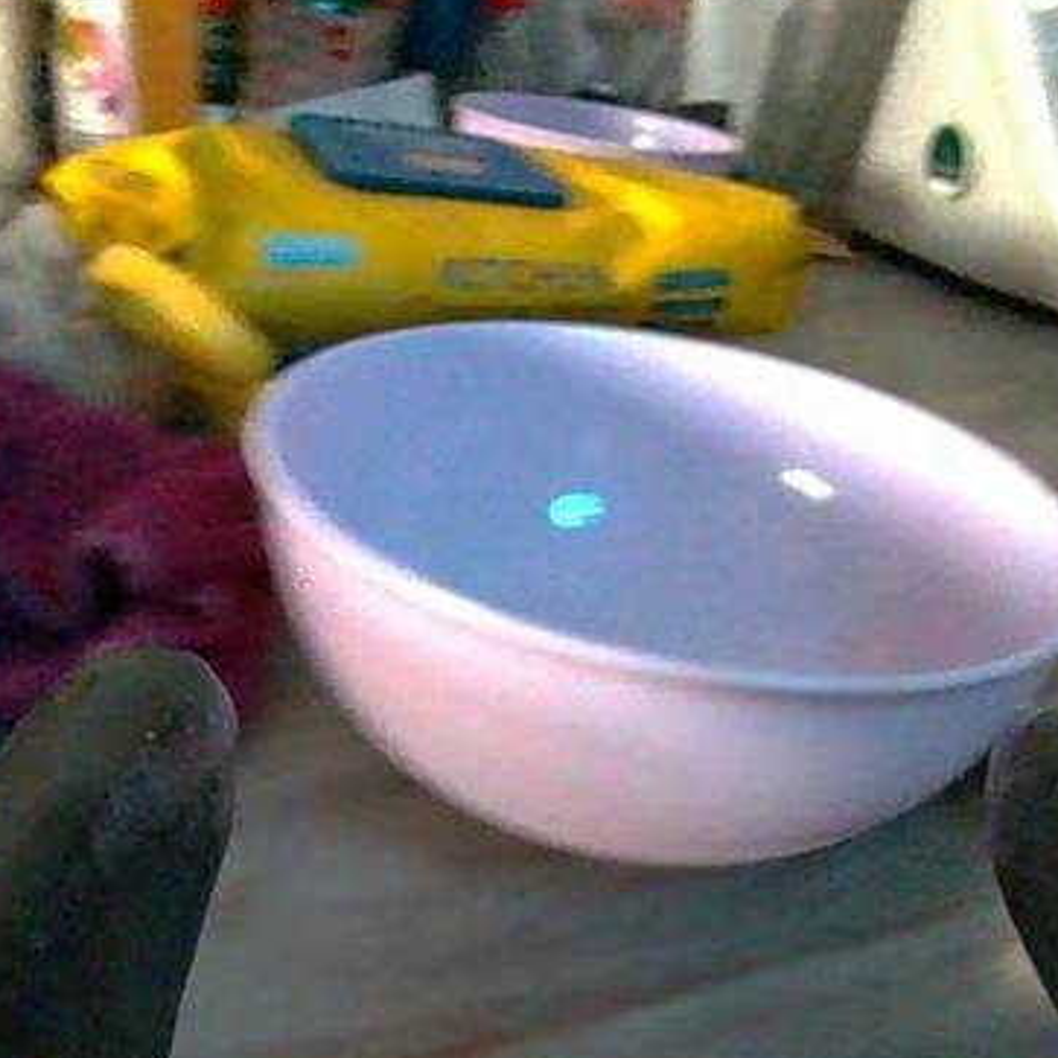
Would the bowl near (663, 598) go between two walls 6 cm apart? -> No.
From where this photo was taken, how far away is the bowl near (663, 598)? Give it in cm. Number only. -> 25.3
